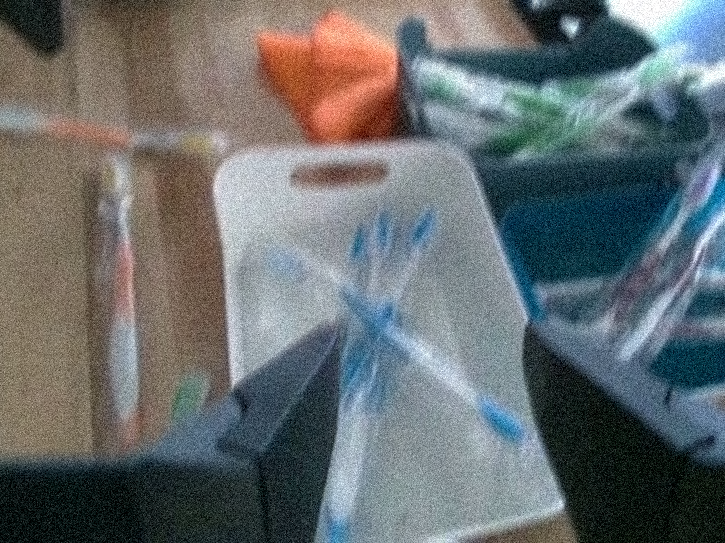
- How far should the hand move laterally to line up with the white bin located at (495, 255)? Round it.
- 4 centimeters to the right
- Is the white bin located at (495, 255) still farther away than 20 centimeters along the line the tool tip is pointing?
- no
